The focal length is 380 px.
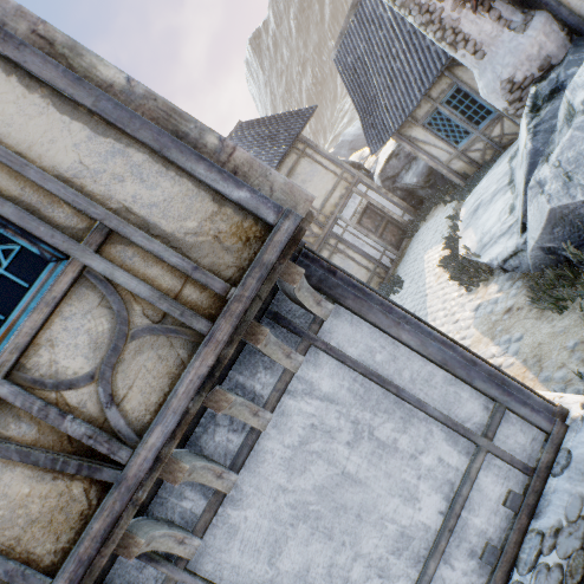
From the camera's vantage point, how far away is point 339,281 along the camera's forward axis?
325cm

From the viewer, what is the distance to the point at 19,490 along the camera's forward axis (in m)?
2.05

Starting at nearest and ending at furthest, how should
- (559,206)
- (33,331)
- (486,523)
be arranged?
(33,331)
(486,523)
(559,206)

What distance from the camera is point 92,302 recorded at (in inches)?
90.6

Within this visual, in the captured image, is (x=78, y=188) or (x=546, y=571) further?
(x=546, y=571)

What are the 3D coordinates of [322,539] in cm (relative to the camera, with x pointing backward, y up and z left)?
(-287, -195, -24)

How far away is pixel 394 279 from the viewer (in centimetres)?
1331

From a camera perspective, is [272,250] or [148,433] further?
[272,250]

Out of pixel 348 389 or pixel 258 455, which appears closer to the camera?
pixel 258 455

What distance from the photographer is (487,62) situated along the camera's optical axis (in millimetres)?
8062

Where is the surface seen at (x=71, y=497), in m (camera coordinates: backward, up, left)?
(-2.10, -1.19, 1.27)

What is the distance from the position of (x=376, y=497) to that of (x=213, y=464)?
136 cm

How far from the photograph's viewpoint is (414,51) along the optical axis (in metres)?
10.2

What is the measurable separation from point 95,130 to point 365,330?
246 cm

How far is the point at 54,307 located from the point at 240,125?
57.4 ft

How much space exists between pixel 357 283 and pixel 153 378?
1.84 metres

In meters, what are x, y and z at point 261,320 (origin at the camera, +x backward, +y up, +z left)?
(-3.07, -0.24, 0.25)

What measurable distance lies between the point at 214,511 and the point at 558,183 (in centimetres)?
600

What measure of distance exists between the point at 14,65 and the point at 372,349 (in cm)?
320

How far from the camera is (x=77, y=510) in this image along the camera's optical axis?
209cm

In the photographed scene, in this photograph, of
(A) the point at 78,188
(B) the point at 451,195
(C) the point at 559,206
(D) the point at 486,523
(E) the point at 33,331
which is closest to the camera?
(E) the point at 33,331

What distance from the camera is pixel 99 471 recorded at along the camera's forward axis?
2120mm

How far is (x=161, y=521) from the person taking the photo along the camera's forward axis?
8.51 feet
